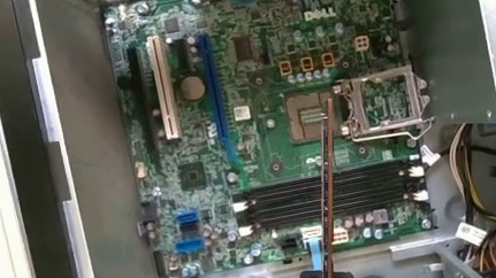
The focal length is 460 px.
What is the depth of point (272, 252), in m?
0.395
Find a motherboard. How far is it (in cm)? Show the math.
Pixel: (227, 80)
Opposite edges: (129, 137), (420, 88)
Size in the image = √((420 − 129)² + (137 − 88)²) = 295 px
Real size ≈ 24.6 cm
Depth = focal length × real size ÷ size in the image = 460 × 24.6 ÷ 295 = 38.4 cm
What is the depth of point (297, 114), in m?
0.387
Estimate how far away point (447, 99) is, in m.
0.326
